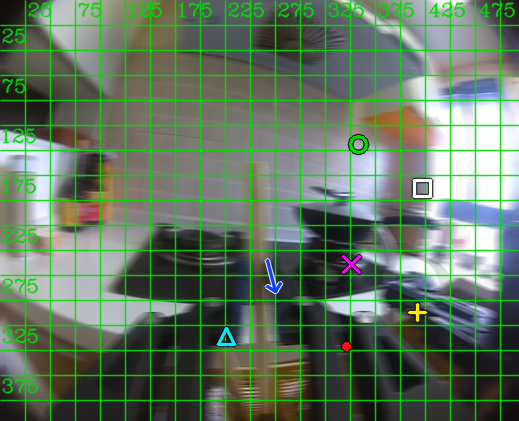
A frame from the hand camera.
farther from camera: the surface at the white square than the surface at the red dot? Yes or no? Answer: yes
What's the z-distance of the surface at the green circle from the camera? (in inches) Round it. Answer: 37
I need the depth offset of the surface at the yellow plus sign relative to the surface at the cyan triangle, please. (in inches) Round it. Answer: 2
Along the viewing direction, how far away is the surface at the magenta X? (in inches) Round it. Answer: 21
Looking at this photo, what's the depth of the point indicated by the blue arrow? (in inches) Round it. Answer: 4
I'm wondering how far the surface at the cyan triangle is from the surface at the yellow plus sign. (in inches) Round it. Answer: 6
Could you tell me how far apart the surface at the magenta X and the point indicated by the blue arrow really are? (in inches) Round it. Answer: 21
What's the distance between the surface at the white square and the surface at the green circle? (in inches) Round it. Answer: 23
